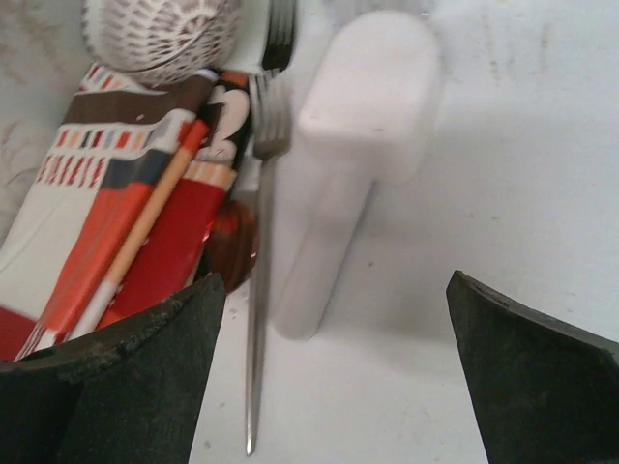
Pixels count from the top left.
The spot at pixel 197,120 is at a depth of 24.0 centimetres.
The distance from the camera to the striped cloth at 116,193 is 24.3 centimetres.
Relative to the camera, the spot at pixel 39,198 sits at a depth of 28.3 centimetres.
